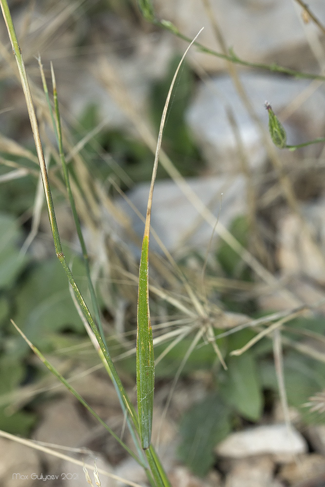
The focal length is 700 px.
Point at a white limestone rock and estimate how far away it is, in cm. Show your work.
Location: (263, 442)
Edge pixels: (217, 445), (305, 440)
Size in the image = √((305 - 217)² + (445 - 440)²) = 88 px
Real size ≈ 3.8 cm
Distance = focal length · real size / size in the image = 700 · 3.8 / 88 = 30.2 cm
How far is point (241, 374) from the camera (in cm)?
31.7
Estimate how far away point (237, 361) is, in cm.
32.4
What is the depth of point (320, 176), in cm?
43.0
